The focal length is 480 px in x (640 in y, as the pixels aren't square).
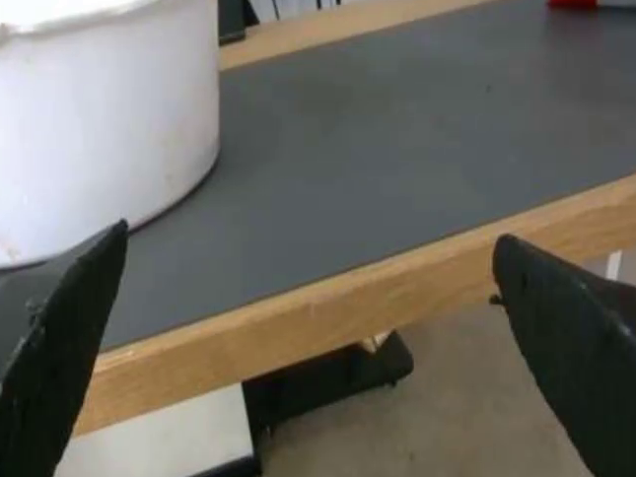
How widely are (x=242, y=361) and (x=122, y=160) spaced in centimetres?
10.0

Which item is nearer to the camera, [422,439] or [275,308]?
[275,308]

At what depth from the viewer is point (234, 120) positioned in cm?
39.8

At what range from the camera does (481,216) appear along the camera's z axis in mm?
242

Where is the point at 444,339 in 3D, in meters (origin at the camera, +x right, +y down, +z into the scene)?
(0.369, 0.225, 1.455)

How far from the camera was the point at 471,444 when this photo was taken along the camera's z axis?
1.18 meters

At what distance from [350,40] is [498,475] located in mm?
871

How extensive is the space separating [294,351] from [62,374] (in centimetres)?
13.3

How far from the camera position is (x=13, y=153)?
211mm

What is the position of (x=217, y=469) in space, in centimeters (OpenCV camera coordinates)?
(-24.5, 42.3, 114.7)

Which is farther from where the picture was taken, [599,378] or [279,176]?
[279,176]

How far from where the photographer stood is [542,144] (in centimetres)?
29.1

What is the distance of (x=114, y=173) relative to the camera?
9.32 inches

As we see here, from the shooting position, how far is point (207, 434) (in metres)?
1.12

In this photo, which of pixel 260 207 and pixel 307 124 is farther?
pixel 307 124

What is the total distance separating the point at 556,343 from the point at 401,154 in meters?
0.21

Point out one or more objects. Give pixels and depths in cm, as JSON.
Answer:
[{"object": "bowl", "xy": [35, 120], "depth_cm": 20.8}]

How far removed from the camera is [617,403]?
90 millimetres
